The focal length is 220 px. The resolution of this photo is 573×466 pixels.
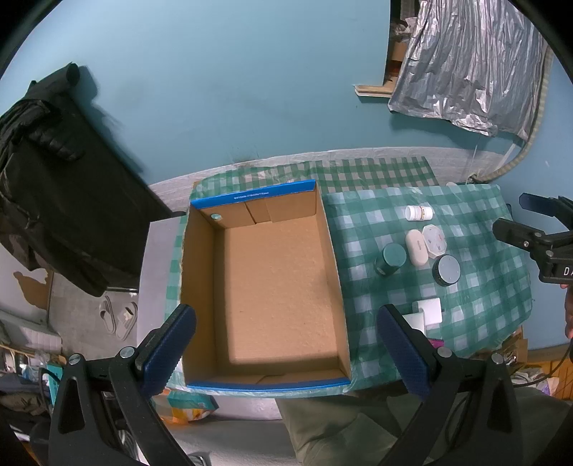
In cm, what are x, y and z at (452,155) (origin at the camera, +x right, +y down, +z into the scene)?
(89.8, -46.3, 86.0)

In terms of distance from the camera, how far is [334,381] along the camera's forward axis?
23.5 cm

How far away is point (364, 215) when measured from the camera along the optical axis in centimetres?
43.4

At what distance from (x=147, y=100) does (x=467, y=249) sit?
1.060 m

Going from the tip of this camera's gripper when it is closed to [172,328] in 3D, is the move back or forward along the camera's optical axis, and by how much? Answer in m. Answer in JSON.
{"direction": "back", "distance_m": 0.048}

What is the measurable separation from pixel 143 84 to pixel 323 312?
863mm

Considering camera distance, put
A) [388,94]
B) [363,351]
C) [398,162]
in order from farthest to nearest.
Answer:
[398,162] → [388,94] → [363,351]

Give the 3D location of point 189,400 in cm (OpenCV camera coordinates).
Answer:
(-46.1, 77.4, 78.7)

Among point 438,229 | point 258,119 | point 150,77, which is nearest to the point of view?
point 438,229

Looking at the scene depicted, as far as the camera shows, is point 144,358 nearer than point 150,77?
Yes

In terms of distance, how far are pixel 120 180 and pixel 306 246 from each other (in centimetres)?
87.8

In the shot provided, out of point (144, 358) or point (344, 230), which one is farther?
point (344, 230)

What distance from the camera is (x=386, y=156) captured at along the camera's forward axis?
900mm

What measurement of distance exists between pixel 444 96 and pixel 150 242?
3.591 feet

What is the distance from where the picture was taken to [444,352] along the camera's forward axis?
60 mm

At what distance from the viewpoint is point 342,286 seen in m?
0.381

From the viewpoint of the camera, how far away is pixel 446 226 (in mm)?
397

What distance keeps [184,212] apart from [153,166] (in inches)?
15.15

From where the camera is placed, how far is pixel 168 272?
0.434 metres

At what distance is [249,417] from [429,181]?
1426mm

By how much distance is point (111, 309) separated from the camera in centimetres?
113.7

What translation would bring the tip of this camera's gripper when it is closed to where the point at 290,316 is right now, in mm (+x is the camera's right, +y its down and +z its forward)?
(10, 97, 239)

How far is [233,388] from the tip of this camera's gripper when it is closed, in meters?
0.204

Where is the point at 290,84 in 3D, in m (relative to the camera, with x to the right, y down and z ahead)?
(0.018, -0.521, 0.595)

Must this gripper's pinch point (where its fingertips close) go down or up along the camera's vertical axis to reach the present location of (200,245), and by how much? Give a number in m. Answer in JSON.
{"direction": "up", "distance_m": 0.027}

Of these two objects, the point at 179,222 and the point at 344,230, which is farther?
the point at 179,222

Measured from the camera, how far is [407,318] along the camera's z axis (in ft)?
0.983
